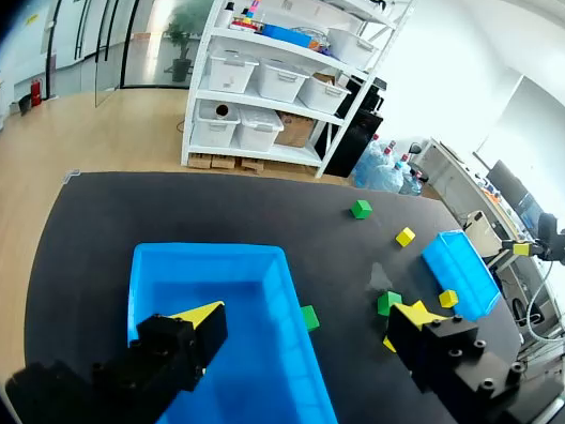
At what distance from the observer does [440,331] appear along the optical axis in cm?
5.6

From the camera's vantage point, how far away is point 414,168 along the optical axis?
1.907 m

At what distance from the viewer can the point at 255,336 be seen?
240 mm

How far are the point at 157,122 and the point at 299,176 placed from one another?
1419 millimetres

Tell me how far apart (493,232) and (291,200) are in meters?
1.919

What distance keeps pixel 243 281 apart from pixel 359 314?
0.596 ft

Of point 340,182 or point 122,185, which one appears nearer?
point 122,185

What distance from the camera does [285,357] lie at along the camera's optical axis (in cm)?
21.9

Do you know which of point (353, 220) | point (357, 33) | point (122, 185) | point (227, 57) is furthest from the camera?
point (357, 33)

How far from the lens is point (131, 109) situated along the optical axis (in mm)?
1779

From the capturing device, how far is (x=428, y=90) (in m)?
1.928

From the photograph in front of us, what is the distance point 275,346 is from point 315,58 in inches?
56.78

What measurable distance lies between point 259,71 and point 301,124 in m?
0.537

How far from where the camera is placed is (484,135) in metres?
2.362

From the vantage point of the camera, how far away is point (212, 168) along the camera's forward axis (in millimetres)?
1555

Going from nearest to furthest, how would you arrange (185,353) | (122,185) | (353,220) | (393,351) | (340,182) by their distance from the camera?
(185,353), (393,351), (122,185), (353,220), (340,182)

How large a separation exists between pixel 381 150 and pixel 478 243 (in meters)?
1.249

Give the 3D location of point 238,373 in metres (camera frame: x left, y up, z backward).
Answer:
(0.055, -0.178, -0.202)

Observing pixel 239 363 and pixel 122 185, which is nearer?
pixel 239 363

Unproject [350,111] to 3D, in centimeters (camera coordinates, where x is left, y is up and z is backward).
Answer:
(-48.0, 74.3, -148.8)

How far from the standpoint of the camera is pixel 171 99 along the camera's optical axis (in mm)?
2150

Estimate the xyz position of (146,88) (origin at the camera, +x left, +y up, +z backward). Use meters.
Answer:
(1.820, 1.615, -2.218)

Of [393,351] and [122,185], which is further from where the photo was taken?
[122,185]
